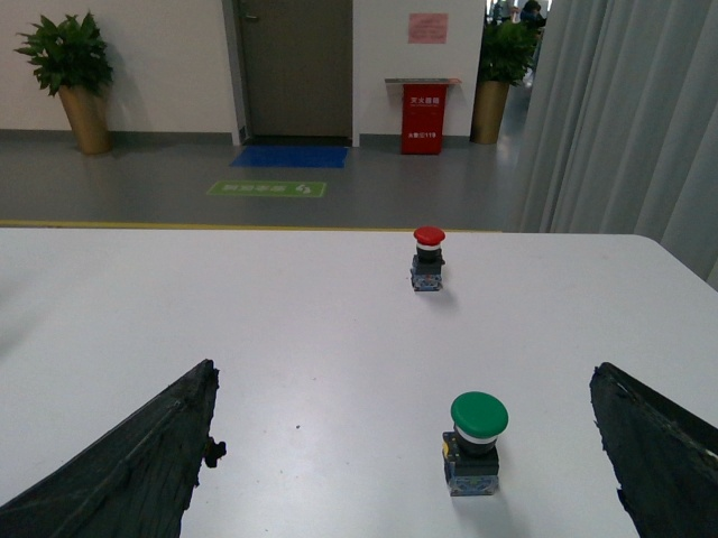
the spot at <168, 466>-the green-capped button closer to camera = The spot at <168, 466>.
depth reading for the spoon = No spoon visible.
